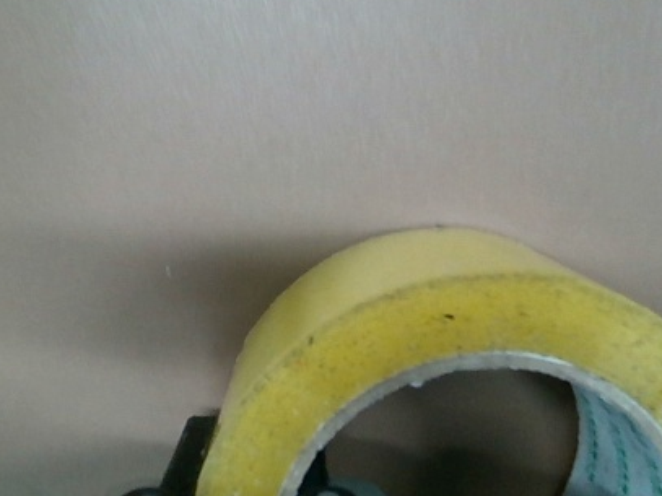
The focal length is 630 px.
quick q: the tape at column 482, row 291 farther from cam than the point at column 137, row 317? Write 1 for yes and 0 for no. 0
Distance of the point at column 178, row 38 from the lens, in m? ~0.146 meters.
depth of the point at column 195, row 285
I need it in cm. ~15.7 centimeters.
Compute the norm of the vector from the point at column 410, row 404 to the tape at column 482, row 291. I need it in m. ~0.061 meters.
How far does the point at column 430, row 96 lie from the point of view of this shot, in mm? ~151 millimeters.
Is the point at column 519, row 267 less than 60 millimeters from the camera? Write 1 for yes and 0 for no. 0
